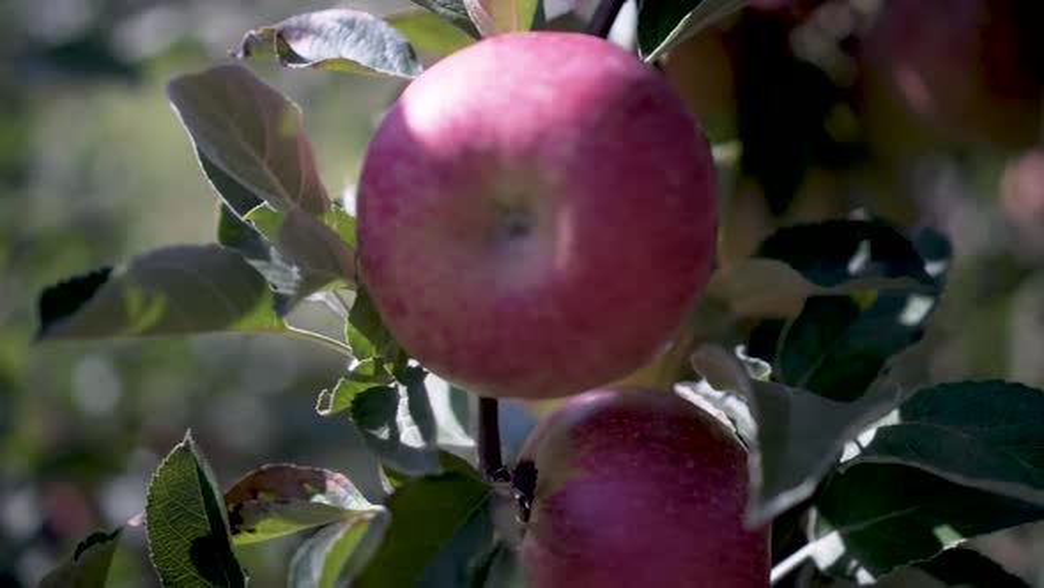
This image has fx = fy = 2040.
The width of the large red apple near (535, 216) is 8cm.
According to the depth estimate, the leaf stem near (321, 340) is 51cm from the camera.
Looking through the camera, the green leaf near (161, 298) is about 44cm away.
